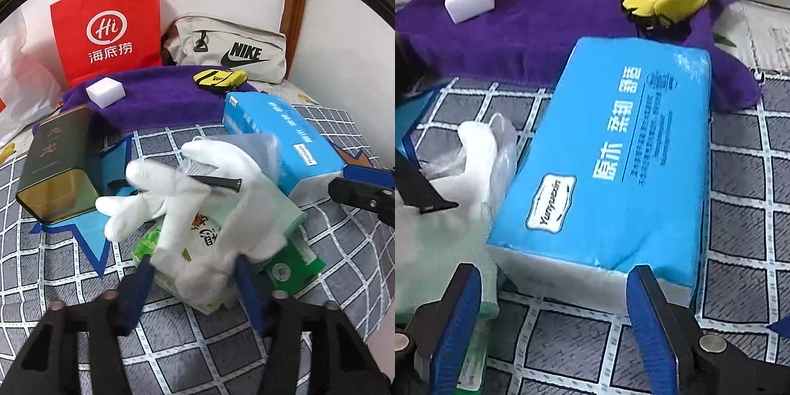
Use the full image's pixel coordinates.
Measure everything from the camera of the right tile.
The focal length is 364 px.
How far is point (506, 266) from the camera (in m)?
0.163
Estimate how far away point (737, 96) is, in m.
0.236
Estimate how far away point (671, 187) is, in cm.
14.6
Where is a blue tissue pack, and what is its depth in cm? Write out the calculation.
Location: (623, 157)
Endpoints: (526, 157), (708, 190)
Apparent span = sqrt((708 - 526)^2 + (190 - 157)^2) = 185 px
Real span: about 8.5 cm
Depth = focal length * real span / apparent span = 364 * 8.5 / 185 = 16.7 cm
